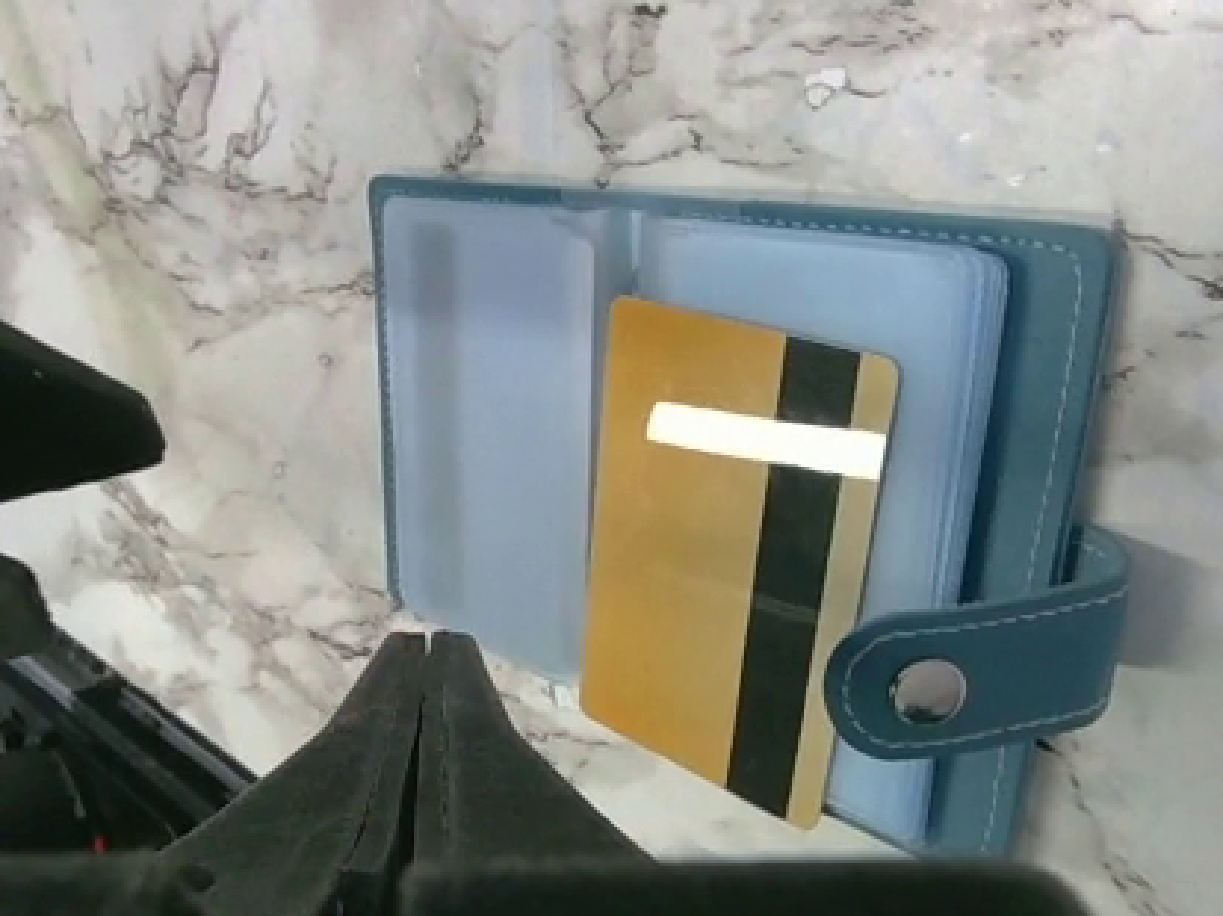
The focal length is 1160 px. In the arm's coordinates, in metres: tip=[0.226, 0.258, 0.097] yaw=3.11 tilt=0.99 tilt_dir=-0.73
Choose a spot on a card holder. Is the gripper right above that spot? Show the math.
Card holder: at (494, 341)
Spot straight below the gripper: (763, 535)
Error right in the image ≈ -0.065 m
Error up in the image ≈ 0.024 m
Image right, in the arm's axes = (cos(yaw), sin(yaw)) = (cos(3.11), sin(3.11)) = (-1.000, 0.032)
Image up, in the arm's axes = (-sin(yaw), cos(yaw)) = (-0.032, -1.000)
Move = error right · image right + error up · image up = -0.065 · (-1.000, 0.032) + 0.024 · (-0.032, -1.000) = (0.064, -0.026) m
Goal = tip + move = (0.226, 0.258) + (0.064, -0.026) = (0.290, 0.232) m
Length of the move = √(0.064² + (-0.026)²) = 0.069 m
Lined up (within 0.02 m)? 0.069 ≥ 0.02, so no
